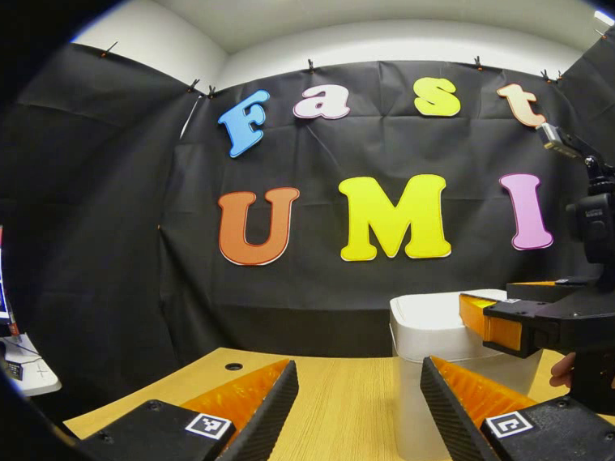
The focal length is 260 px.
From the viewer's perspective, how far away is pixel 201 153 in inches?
41.73

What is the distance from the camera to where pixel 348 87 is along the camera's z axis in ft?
3.181

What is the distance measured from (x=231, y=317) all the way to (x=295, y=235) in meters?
0.405

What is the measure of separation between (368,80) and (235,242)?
3.067 ft

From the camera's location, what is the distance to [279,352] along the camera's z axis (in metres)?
0.790

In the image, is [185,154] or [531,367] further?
[185,154]

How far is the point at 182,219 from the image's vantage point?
97.0cm

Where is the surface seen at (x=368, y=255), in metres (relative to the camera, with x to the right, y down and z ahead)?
(0.194, 0.091, 0.808)

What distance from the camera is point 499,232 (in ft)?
2.261

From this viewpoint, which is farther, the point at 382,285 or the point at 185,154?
the point at 185,154

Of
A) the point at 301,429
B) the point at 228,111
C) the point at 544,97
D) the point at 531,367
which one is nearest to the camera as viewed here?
the point at 531,367

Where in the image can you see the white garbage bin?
(412, 411)

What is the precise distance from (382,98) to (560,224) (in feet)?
2.872

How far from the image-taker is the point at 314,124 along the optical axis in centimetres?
96.1

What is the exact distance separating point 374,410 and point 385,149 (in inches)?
35.36

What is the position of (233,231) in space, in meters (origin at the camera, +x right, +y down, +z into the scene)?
(-0.277, -0.001, 0.944)

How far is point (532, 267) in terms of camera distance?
60.4 centimetres

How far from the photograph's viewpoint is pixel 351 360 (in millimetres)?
680
